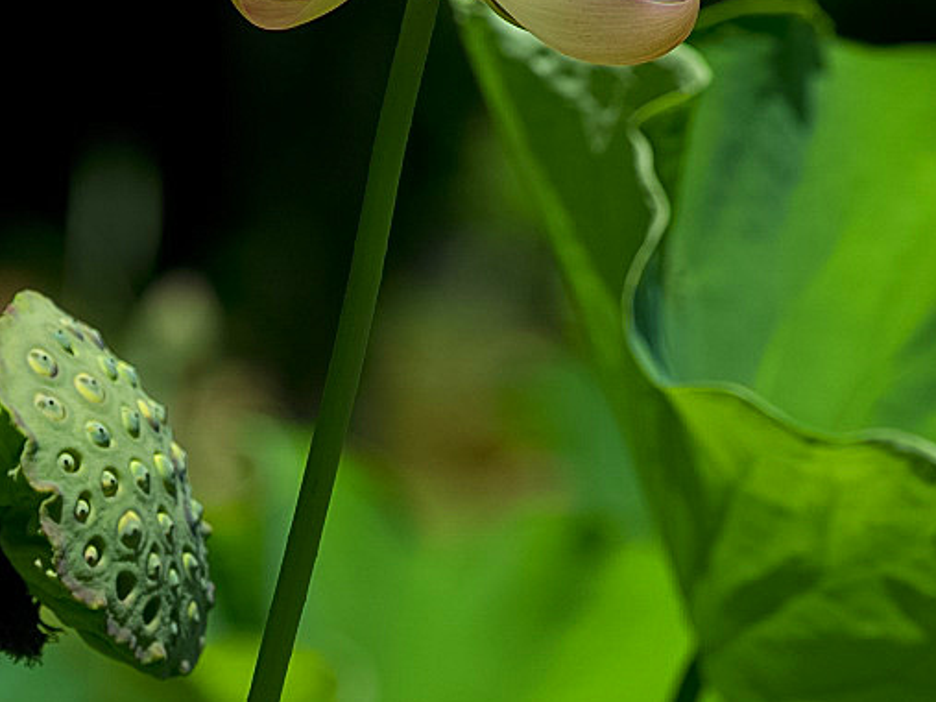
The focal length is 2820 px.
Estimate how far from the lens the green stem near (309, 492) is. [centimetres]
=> 66.4 centimetres
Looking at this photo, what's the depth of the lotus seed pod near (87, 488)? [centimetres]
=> 65.1 centimetres
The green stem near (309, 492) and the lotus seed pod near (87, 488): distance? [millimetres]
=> 52 millimetres
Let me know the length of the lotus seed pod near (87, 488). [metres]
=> 0.093 metres
